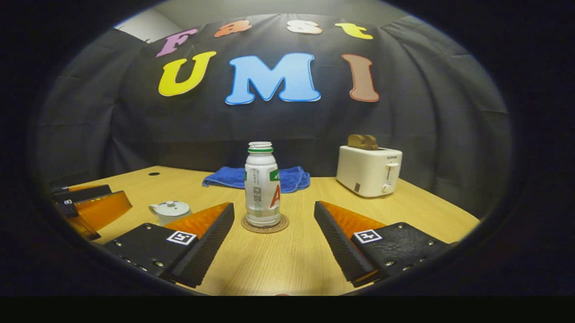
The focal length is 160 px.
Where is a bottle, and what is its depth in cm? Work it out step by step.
Position in the image: (262, 169)
Edges: (244, 185), (280, 183)
Apparent size = sqrt((280 - 244)**2 + (185 - 183)**2) = 36 px
Real size ~ 5.4 cm
Depth = focal length * real size / apparent size = 160 * 5.4 / 36 = 24.0 cm
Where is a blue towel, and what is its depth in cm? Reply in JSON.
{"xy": [228, 176], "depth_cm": 51.0}
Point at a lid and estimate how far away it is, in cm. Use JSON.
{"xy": [259, 147], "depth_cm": 24.3}
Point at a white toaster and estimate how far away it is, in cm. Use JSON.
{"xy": [368, 170], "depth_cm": 33.8}
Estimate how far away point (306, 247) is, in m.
0.20
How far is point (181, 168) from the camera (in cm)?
68.9
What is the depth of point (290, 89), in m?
0.55
